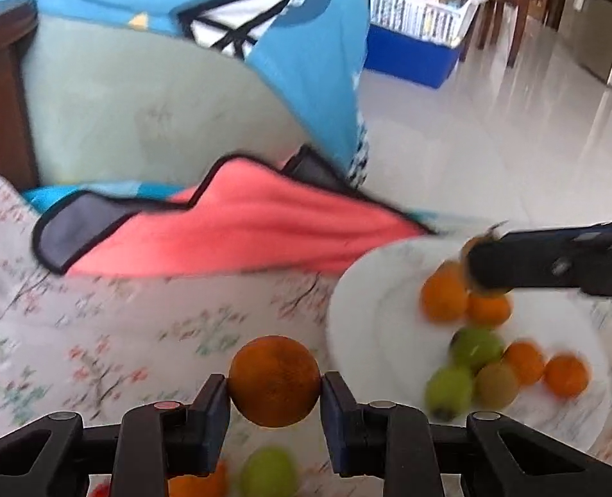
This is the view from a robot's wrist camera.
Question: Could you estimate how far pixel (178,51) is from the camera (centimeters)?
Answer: 36.5

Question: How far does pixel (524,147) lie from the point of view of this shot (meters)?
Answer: 1.409

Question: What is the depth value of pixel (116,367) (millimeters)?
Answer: 264

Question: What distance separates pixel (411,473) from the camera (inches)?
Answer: 2.9

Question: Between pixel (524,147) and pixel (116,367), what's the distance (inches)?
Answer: 57.5

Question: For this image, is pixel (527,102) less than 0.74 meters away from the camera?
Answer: No.

